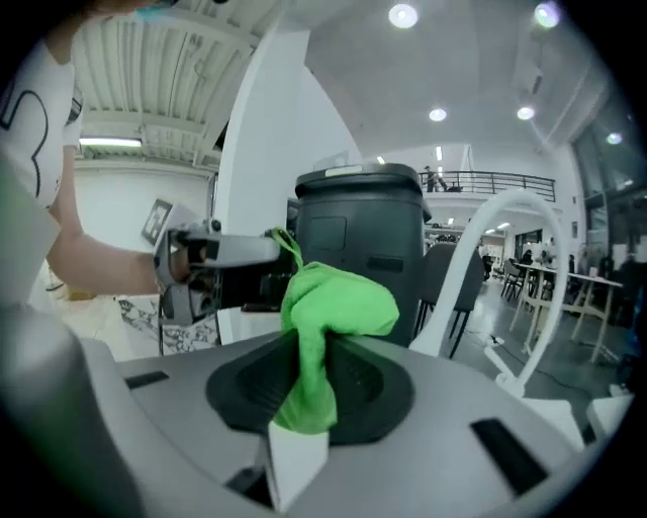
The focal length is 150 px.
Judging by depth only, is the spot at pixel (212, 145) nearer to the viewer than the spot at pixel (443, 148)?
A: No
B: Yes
B
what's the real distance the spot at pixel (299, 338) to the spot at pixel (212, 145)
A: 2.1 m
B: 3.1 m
B
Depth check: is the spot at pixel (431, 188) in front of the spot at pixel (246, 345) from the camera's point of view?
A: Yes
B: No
B
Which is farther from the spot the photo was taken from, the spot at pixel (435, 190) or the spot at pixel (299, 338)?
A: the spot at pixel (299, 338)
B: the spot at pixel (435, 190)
B
